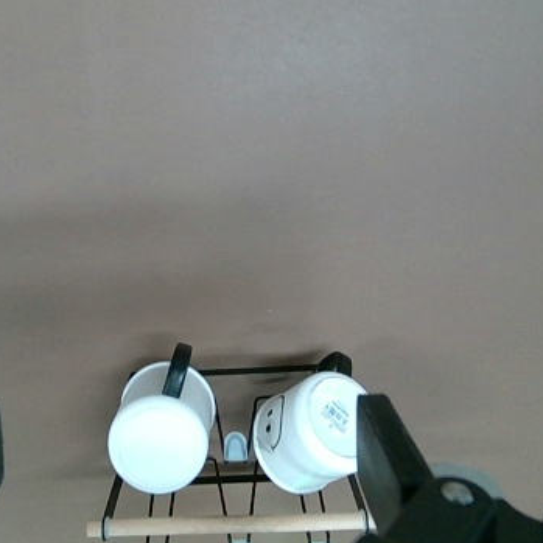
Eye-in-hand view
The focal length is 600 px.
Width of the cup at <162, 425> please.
8.1 centimeters.
